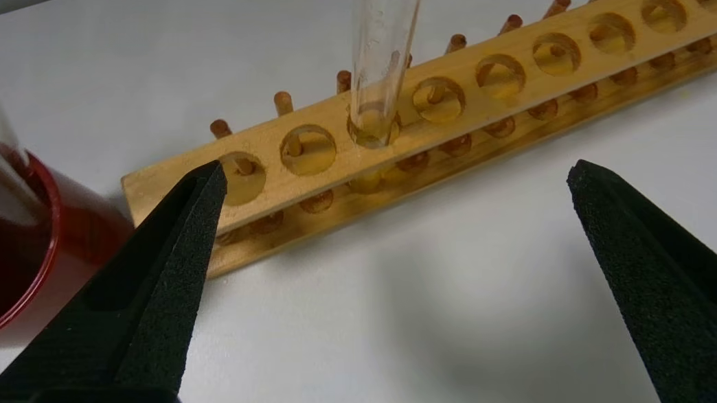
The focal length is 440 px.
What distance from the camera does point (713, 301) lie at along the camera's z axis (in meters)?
0.074

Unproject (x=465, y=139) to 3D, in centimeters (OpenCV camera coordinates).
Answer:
(6.1, -3.5, 25.2)

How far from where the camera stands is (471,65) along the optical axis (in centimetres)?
18.8

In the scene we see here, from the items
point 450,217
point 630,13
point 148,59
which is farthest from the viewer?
point 148,59

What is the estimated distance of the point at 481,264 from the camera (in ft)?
0.832

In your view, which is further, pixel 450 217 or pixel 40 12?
pixel 40 12

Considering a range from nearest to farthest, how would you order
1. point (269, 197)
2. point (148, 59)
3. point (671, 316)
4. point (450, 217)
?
1. point (671, 316)
2. point (269, 197)
3. point (450, 217)
4. point (148, 59)

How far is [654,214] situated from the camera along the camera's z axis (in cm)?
9.3

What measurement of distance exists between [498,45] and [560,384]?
0.586ft

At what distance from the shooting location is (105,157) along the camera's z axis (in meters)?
0.264

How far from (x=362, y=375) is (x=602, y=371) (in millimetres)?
130

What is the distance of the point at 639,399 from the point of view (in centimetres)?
23.6

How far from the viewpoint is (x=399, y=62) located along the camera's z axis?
133 mm

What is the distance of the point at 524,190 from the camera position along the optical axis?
0.266 metres

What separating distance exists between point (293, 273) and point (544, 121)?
17.4 cm

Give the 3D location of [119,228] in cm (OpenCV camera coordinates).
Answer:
(-12.1, 1.4, 22.6)

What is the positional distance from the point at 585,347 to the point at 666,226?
18.1cm

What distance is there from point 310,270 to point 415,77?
0.122 meters

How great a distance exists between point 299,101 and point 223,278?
11.6cm

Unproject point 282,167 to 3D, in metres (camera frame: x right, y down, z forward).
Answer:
(-0.029, -0.013, 0.173)

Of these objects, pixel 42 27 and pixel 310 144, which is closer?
pixel 310 144

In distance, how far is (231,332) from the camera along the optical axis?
24.0cm

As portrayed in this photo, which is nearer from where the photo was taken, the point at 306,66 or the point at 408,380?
the point at 408,380
